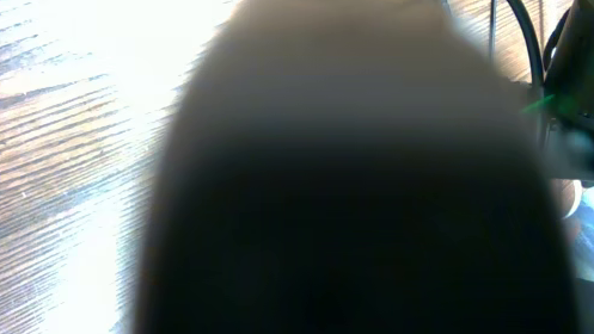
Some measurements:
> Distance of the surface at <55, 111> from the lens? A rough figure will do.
roughly 236 mm
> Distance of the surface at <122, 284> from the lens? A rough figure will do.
roughly 275 mm
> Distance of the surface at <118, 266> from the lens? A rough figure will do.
roughly 272 mm
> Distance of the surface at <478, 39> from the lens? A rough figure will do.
roughly 402 mm
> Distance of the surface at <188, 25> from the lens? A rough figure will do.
roughly 261 mm
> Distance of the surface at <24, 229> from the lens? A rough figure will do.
roughly 241 mm
